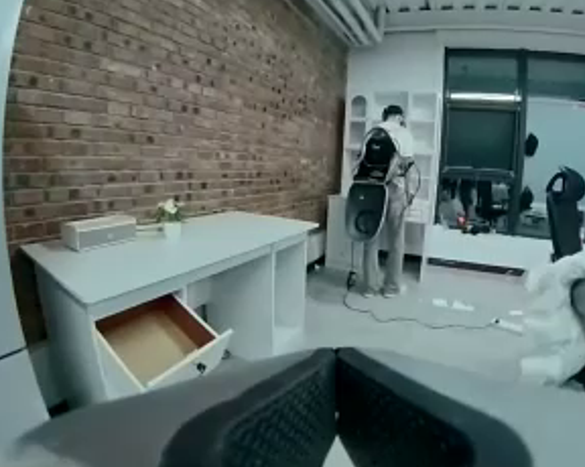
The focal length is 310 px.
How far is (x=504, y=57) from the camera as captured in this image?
8.557 feet

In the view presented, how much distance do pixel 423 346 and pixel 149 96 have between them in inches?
77.71

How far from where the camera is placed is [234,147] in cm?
185.9

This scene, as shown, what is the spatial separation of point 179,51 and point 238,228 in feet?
3.100

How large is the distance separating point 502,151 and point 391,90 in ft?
4.733

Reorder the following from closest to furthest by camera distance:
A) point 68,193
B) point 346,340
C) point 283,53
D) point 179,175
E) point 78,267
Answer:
1. point 78,267
2. point 68,193
3. point 179,175
4. point 346,340
5. point 283,53

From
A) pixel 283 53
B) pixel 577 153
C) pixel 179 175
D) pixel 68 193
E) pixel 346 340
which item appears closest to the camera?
pixel 68 193

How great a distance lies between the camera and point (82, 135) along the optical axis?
1.053m

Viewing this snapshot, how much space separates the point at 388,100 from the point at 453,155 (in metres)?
0.979

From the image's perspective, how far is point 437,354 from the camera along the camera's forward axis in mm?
1587

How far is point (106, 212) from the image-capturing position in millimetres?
1217

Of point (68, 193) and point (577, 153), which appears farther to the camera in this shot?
point (577, 153)

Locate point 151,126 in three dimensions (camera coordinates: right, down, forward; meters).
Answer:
(-0.669, -0.482, 1.323)

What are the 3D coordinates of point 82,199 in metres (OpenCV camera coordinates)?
(-0.843, -0.114, 1.112)

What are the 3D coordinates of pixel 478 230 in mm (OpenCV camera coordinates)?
(1938, 6, 2866)

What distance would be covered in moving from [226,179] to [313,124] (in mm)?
1277

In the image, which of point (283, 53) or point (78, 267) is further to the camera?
point (283, 53)

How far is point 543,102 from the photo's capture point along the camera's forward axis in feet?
8.393

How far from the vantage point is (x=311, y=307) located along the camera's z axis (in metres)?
2.196

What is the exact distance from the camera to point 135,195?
132.7cm

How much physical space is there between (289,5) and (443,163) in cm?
231.6

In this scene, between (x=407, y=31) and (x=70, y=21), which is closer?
(x=70, y=21)

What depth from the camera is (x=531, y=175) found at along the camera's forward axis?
2774 millimetres
